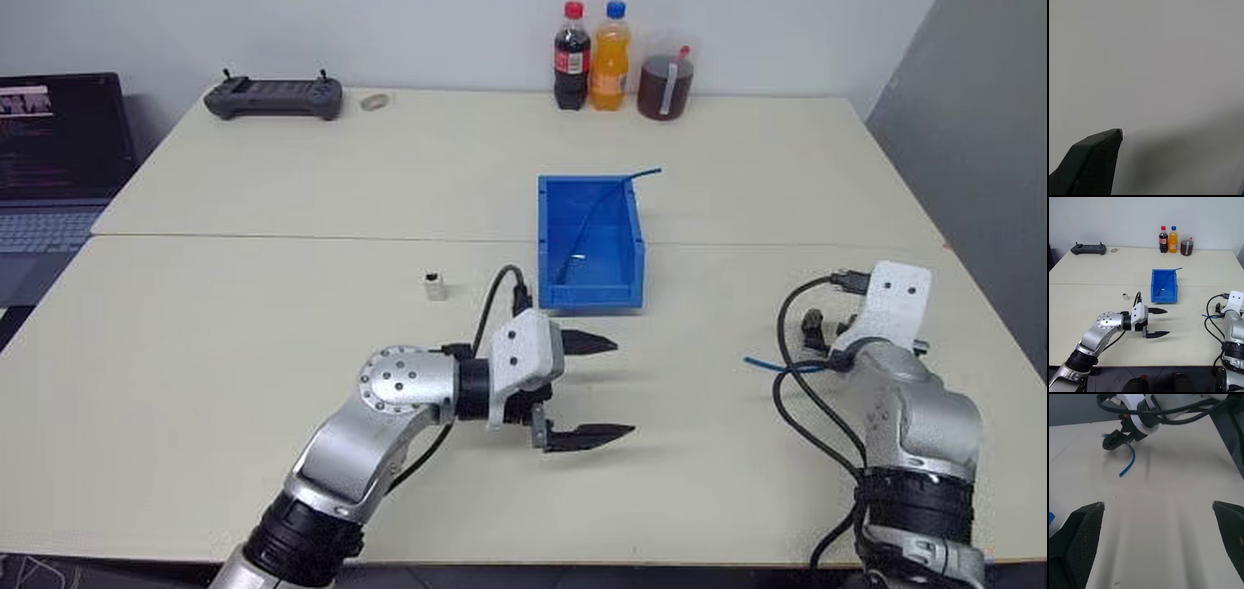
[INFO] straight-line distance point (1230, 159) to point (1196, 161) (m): 0.015
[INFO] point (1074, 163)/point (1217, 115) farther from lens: point (1217, 115)
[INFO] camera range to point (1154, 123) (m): 0.119
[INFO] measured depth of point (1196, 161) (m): 0.108
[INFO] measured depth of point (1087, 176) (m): 0.070
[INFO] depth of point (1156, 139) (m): 0.114
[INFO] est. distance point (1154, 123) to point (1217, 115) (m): 0.031
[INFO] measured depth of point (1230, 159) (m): 0.108
